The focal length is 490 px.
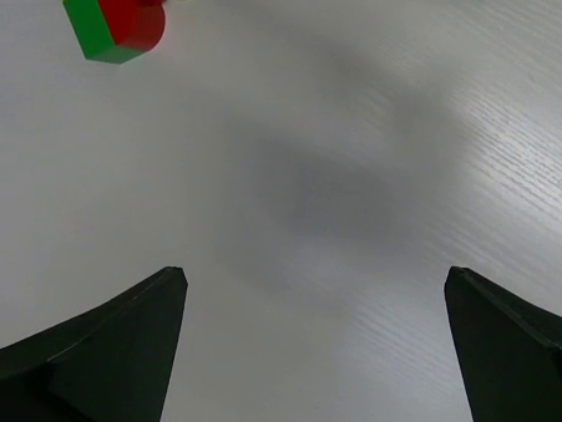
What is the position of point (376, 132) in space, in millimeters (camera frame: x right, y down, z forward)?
(52, -42, 261)

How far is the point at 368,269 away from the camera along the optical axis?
27.7 cm

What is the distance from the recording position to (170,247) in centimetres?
31.0

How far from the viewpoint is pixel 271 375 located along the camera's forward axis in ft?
1.013

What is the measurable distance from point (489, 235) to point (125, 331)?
20.8 centimetres

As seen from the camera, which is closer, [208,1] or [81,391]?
[81,391]

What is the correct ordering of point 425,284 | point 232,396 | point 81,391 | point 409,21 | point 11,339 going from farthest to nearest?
point 11,339 > point 232,396 > point 425,284 > point 409,21 > point 81,391

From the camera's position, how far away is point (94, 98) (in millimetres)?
304

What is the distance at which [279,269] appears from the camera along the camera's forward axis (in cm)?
29.3

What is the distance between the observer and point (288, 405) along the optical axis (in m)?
0.310

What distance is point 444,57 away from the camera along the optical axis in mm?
244

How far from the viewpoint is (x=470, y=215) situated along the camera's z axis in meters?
0.255

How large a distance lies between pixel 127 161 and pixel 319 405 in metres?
0.191

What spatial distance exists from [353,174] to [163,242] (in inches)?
4.95

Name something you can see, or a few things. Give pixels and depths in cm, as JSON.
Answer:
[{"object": "white tabletop", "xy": [328, 191], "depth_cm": 27.5}]

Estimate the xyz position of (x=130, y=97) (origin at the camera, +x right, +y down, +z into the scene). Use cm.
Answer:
(-8.9, -6.7, 29.7)

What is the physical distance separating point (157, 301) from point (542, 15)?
0.222 m

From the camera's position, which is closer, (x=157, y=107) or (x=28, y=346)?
(x=28, y=346)
